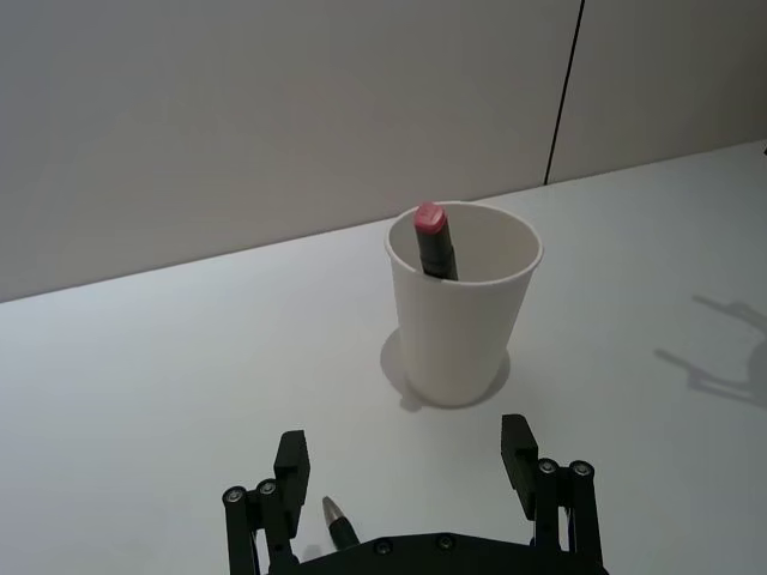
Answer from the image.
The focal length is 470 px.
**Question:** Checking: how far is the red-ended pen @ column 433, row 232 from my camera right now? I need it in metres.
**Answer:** 0.216 m

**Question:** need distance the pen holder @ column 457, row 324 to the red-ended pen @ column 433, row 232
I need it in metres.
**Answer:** 0.068 m

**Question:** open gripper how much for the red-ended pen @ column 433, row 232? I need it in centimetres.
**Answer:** 1.6 cm

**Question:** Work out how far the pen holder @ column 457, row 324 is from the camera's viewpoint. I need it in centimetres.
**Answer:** 26.3 cm

